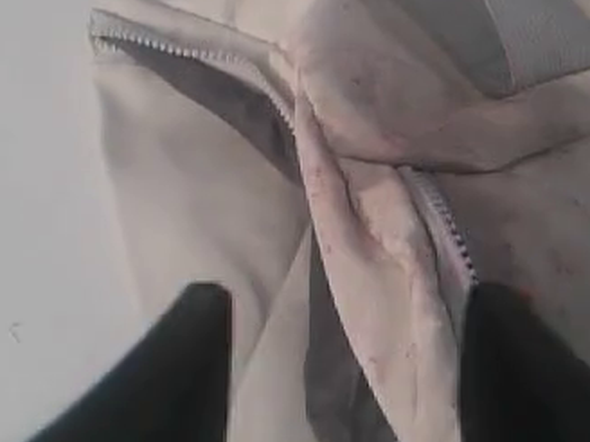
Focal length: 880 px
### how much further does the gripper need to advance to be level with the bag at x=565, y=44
20.8 centimetres

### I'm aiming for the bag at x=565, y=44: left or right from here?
right

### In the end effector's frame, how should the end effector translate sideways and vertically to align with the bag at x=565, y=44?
right 8.1 centimetres, then down 2.1 centimetres

